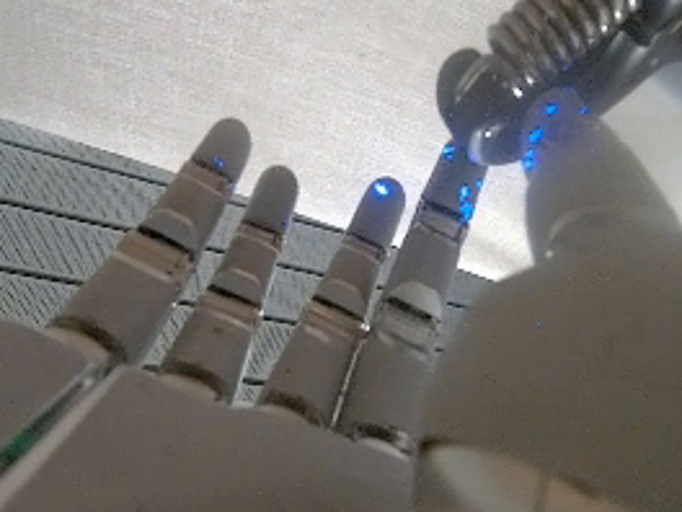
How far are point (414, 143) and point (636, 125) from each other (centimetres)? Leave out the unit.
29.8
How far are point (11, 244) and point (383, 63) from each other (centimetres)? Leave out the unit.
108.9
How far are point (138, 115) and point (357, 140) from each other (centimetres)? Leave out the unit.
27.3
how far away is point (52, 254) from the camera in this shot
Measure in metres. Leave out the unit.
1.393
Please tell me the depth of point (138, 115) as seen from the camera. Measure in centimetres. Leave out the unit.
70.0
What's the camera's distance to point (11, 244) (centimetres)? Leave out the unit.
135.8
